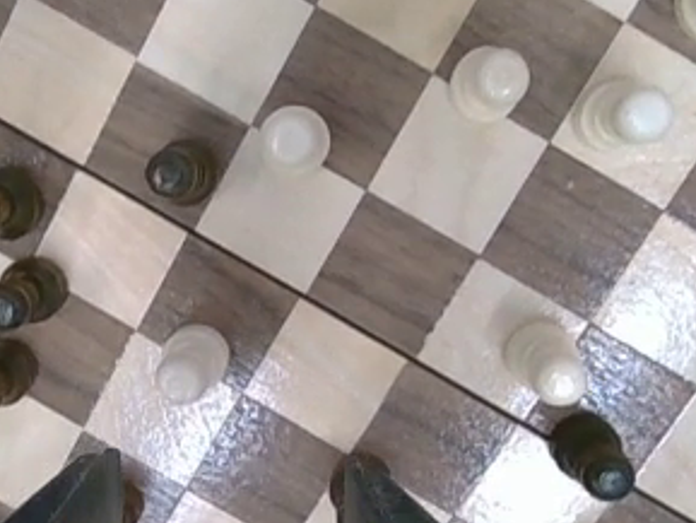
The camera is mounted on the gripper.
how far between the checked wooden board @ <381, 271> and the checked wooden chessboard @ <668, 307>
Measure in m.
About 0.067 meters.
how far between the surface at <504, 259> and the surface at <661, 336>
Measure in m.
About 0.041 meters.
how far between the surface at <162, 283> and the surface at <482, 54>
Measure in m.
About 0.089 meters.
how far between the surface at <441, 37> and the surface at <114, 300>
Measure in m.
About 0.097 meters.
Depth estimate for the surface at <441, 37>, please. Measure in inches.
About 8.7 inches.
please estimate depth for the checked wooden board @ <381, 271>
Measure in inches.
About 8.9 inches.
